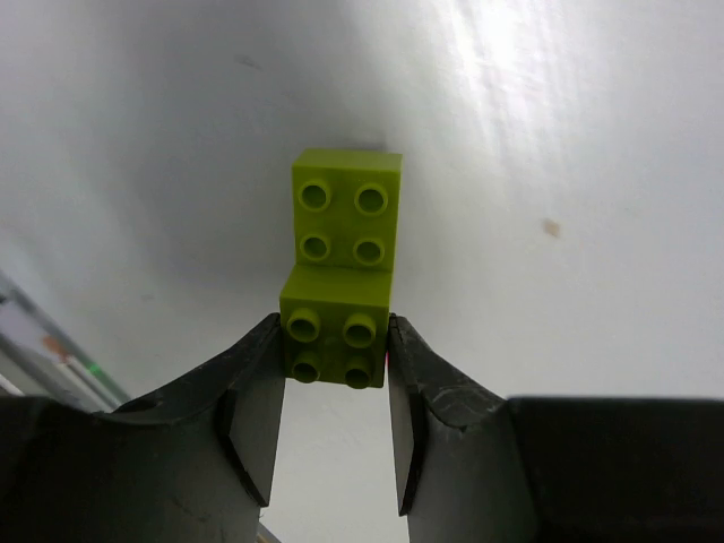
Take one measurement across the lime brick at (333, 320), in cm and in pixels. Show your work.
Physical span ≈ 3.6 cm
Opposite edges: (328, 382), (338, 267)
Span in pixels = sqrt((338 - 328)^2 + (382 - 267)^2) = 115 px
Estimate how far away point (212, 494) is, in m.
0.072
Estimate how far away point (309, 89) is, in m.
0.142
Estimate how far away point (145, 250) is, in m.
0.174
